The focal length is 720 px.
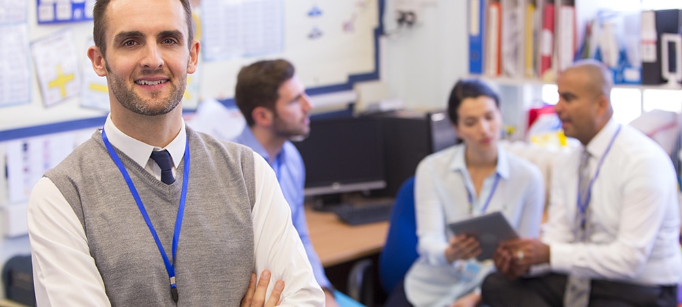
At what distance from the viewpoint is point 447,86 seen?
4047 millimetres

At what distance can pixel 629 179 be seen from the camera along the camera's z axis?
7.75 ft

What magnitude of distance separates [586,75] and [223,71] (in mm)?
1750

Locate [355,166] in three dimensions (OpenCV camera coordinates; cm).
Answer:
(8, 7, 374)

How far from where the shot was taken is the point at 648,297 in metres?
2.37

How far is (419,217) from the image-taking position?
278 centimetres

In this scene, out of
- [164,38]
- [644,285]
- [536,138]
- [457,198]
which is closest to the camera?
[164,38]

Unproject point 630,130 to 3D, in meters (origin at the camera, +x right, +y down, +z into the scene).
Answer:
(1.01, -0.08, 2.51)

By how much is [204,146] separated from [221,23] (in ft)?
7.00

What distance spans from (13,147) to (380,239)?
1550mm

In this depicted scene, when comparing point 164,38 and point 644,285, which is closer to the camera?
point 164,38

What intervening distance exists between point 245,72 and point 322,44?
1282mm

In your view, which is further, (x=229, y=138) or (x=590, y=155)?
(x=229, y=138)

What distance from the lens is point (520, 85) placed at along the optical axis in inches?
150

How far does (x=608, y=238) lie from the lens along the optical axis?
8.09ft

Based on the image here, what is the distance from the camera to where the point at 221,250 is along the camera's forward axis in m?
1.37

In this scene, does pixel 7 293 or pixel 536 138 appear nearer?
pixel 7 293

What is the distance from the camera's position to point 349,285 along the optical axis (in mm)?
2975

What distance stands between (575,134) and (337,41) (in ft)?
5.71

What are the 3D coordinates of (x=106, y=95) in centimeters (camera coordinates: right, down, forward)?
(-100, -25, 308)

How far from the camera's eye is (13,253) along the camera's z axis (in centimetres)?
289

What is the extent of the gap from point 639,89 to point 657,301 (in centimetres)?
100

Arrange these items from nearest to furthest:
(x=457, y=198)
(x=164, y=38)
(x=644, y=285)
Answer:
(x=164, y=38), (x=644, y=285), (x=457, y=198)
